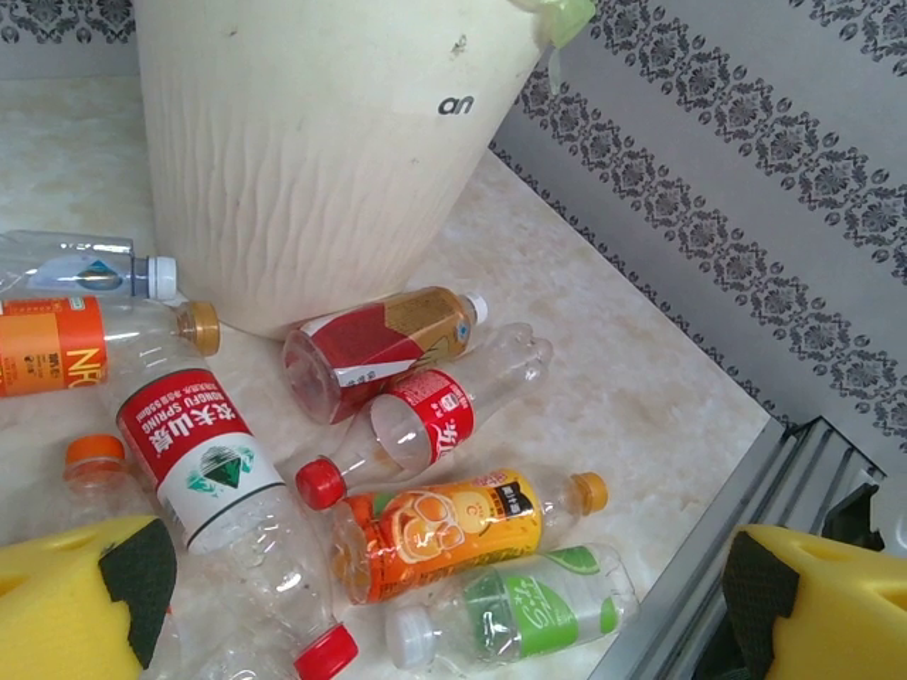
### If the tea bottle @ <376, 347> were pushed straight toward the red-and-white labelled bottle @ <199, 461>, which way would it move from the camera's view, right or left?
Left

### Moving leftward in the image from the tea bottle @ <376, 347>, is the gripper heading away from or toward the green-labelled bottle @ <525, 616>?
Away from

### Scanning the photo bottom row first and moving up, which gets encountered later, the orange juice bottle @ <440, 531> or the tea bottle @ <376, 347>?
The tea bottle

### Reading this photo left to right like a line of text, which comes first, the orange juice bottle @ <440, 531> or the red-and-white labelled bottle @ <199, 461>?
The red-and-white labelled bottle

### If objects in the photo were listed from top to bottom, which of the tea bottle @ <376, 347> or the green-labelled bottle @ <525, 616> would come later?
The green-labelled bottle

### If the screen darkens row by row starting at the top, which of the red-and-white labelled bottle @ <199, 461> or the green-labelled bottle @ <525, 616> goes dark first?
The red-and-white labelled bottle

